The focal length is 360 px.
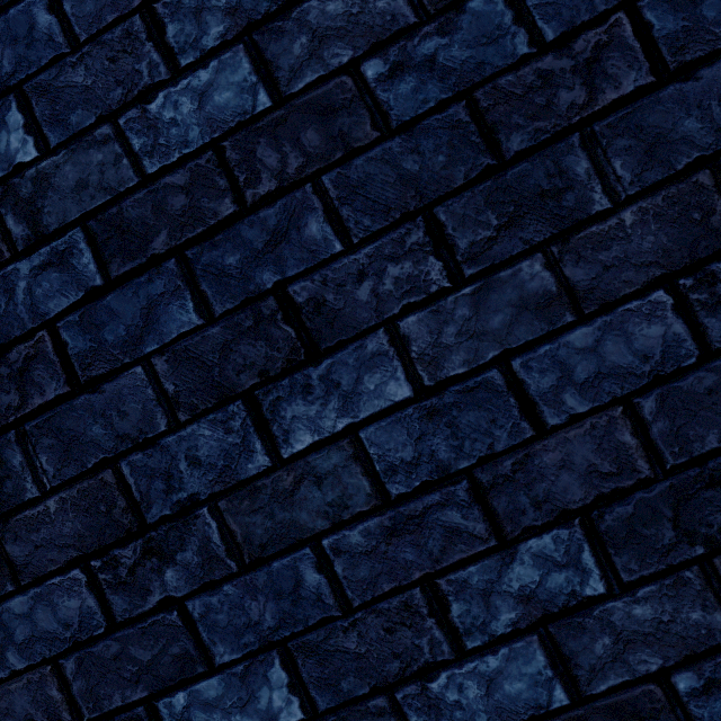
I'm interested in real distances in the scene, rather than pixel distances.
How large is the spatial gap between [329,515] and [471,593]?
36 cm

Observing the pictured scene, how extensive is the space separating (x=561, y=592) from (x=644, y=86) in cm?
110

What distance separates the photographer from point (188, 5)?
2.80 ft

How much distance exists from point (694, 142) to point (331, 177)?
77cm

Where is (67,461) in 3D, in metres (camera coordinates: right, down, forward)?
(-0.73, 0.25, 0.89)

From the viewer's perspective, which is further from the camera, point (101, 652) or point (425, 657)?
point (101, 652)

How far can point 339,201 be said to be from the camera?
825 mm

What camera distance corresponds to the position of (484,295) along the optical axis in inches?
31.4

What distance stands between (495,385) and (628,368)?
28 cm

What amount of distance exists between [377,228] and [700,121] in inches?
27.7

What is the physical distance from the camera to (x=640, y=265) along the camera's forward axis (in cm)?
77

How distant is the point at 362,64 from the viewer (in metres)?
0.82

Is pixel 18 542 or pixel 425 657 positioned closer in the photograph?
pixel 425 657

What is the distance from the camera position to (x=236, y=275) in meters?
0.85

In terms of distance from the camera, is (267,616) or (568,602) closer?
(568,602)

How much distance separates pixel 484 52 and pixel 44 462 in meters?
1.42

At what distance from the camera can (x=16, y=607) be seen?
0.91 meters

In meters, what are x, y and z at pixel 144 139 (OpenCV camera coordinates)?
(-0.52, -0.53, 0.87)

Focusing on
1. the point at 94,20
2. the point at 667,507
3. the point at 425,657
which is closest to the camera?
the point at 667,507

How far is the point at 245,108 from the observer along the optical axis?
843 millimetres

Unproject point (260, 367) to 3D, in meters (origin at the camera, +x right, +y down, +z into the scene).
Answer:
(-0.23, 0.02, 0.85)

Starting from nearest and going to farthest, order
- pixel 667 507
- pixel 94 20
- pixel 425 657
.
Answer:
pixel 667 507
pixel 425 657
pixel 94 20

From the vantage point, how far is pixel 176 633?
87cm
